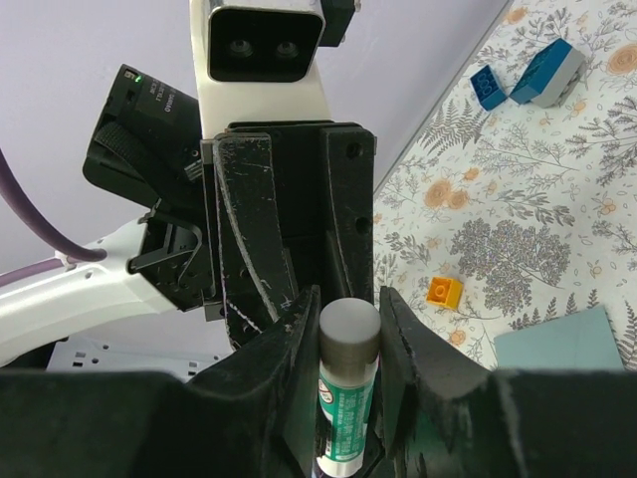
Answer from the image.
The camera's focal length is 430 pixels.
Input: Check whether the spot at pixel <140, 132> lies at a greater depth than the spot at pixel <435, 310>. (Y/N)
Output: N
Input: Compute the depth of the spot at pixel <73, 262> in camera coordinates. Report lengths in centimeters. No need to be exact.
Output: 33 cm
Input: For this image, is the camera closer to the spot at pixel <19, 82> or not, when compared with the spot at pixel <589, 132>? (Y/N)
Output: N
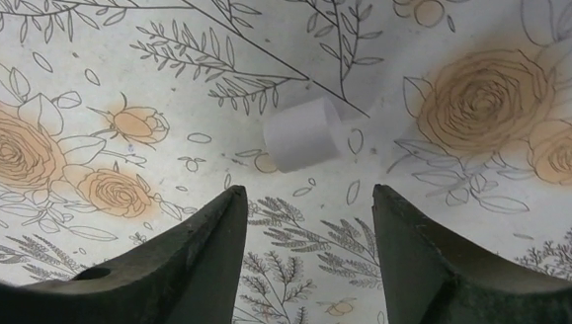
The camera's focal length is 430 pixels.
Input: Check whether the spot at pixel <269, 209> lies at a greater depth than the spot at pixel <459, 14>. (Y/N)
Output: Y
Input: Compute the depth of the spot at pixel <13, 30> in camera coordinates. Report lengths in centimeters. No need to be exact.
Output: 13 cm
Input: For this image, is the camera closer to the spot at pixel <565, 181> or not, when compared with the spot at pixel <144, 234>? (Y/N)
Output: Y
